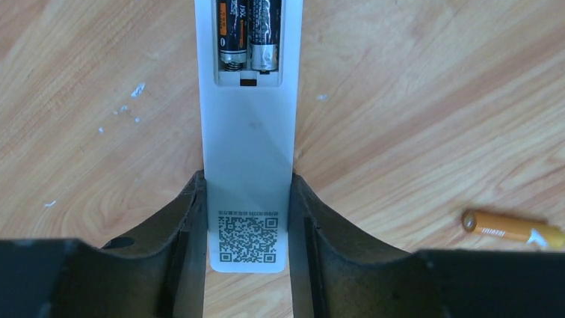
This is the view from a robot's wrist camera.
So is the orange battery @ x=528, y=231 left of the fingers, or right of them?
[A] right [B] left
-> A
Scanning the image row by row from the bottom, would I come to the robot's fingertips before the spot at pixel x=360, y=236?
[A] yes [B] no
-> B
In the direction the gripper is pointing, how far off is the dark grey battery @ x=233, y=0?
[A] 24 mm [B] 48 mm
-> A
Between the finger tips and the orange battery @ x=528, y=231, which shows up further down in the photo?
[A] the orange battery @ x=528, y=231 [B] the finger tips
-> A
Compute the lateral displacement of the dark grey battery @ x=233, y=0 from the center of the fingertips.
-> 6 mm to the left
